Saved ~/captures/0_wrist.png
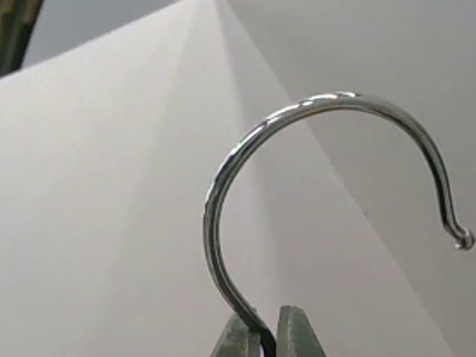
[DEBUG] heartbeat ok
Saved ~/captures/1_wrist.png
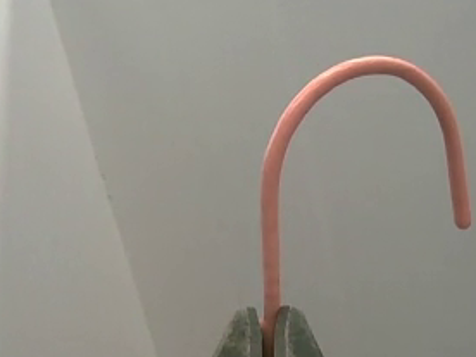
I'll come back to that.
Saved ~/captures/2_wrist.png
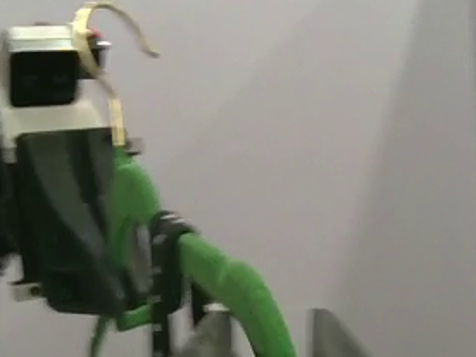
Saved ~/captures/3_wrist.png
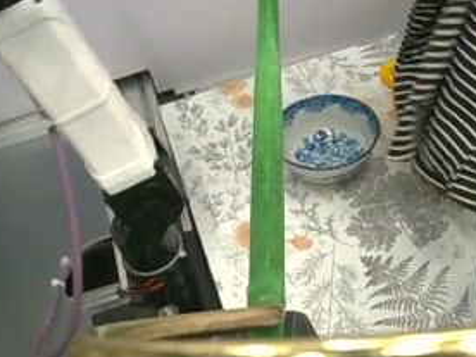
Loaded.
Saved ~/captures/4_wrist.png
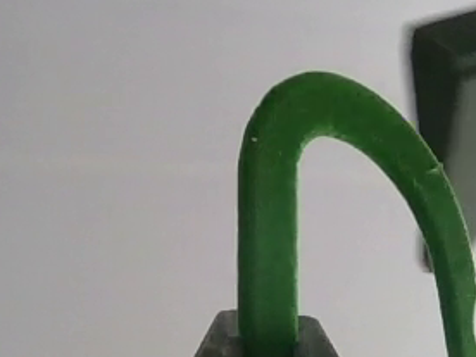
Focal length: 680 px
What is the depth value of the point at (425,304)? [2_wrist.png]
1.067 m
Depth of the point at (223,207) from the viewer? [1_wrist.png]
0.924 m
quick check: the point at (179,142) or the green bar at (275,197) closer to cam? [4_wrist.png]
the green bar at (275,197)
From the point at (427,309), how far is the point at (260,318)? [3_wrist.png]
0.548 m
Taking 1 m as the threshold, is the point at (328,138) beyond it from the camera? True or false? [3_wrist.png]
false
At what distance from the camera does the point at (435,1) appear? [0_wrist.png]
0.828 m
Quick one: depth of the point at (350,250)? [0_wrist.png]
1.057 m
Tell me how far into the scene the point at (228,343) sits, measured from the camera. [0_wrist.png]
0.117 m
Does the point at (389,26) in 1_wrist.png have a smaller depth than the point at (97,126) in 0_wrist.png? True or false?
true
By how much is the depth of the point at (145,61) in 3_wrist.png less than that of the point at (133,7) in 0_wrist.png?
0.327 m
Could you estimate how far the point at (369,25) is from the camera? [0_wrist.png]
0.921 m
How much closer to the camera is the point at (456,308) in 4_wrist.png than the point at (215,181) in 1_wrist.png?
0.769 m
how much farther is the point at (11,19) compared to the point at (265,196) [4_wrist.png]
0.601 m
